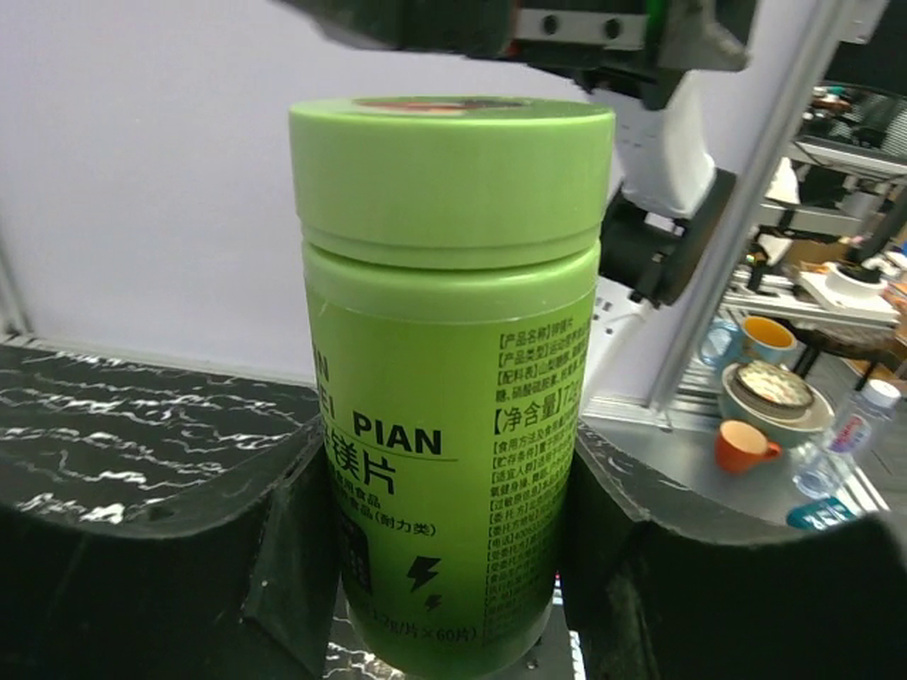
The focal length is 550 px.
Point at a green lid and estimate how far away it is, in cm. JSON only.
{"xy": [427, 183], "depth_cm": 6.8}
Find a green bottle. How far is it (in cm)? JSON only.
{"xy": [451, 211], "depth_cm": 6.9}
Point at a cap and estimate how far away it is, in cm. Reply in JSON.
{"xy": [880, 393], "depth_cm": 66.4}
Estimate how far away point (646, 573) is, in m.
0.070
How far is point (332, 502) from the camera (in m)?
0.116
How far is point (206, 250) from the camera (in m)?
0.777
